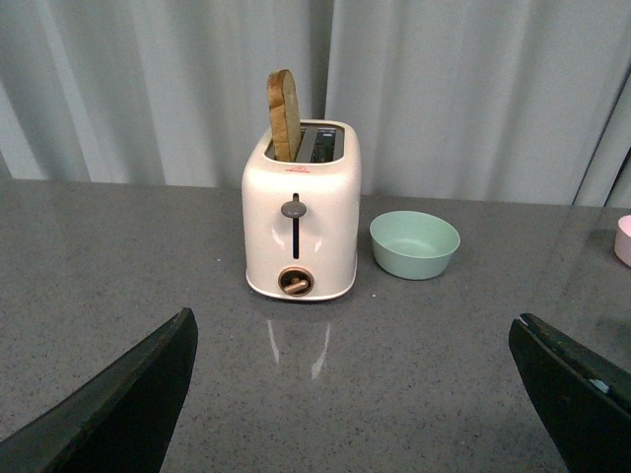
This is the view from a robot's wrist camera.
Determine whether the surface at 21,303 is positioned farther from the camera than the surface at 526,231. no
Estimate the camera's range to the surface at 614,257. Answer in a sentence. The depth is 57.4 centimetres.
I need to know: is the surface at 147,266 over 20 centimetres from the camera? yes
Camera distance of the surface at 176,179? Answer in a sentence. The camera is 74.7 centimetres from the surface at 176,179.
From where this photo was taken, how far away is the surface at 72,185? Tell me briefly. Maybe 76.6 centimetres.
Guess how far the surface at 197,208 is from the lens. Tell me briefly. Depth: 69.0 centimetres.
